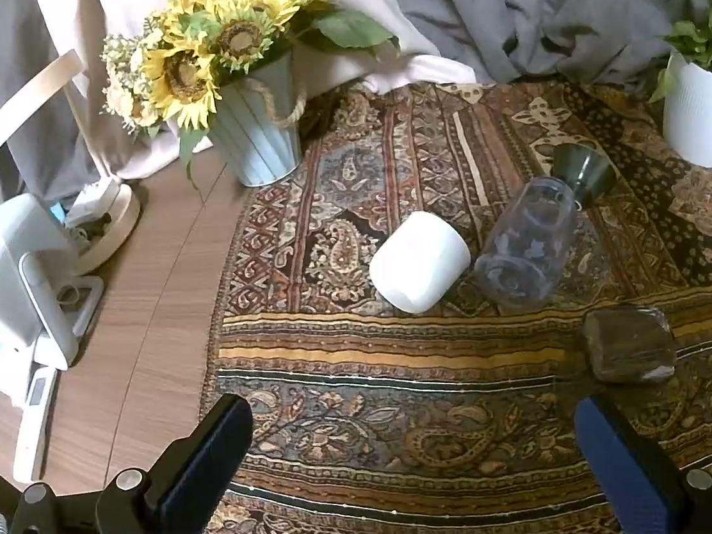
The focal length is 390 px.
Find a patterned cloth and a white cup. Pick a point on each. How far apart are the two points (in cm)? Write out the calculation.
Patterned cloth: pixel (412, 484), depth ≈ 25.9 cm
White cup: pixel (423, 256), depth ≈ 31.4 cm
Difference in the image plane ≈ 16.7 cm
Depth difference = 31.4 - 25.9 = 5.5 cm
Distance = √(difference in the image plane² + depth difference²) = √(16.7² + 5.5²) = 17.6 cm
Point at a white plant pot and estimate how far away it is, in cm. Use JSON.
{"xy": [707, 111], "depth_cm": 36.5}
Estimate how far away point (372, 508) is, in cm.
25.1
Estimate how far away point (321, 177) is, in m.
0.48
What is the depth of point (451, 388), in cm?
30.1
